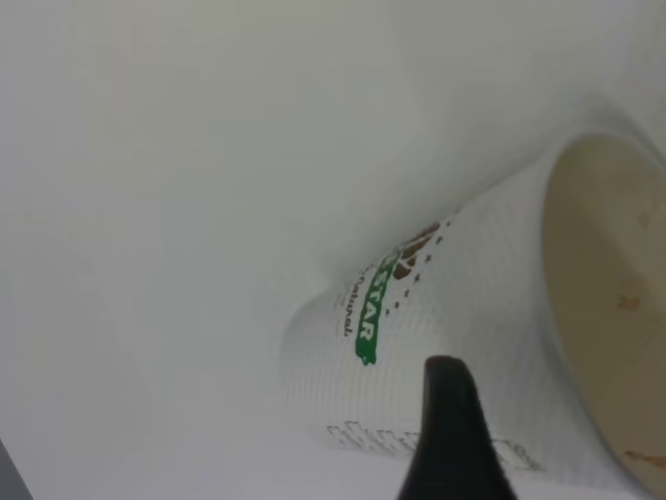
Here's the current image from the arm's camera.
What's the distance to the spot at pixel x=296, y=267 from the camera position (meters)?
0.292 meters
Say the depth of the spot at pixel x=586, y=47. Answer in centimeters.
19.8 centimeters
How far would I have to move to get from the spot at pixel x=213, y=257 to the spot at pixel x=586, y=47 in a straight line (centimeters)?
19.8 centimeters
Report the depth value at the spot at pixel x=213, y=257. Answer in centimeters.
32.2 centimeters
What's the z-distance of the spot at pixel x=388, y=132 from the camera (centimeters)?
24.5 centimeters
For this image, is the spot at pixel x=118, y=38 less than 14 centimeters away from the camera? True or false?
false
